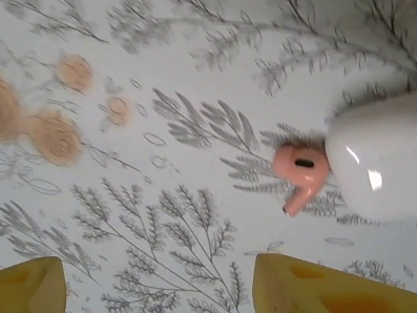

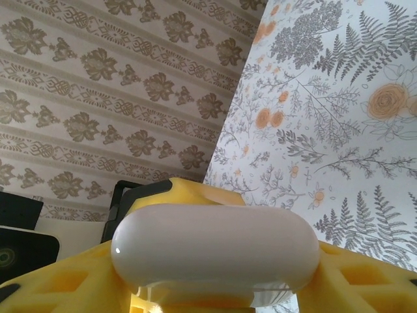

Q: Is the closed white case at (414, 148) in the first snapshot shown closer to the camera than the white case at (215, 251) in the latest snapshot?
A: no
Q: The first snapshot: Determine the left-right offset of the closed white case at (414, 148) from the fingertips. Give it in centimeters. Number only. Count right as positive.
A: 8.4
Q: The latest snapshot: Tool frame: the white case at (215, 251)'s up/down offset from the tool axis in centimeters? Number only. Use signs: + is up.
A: 2.3
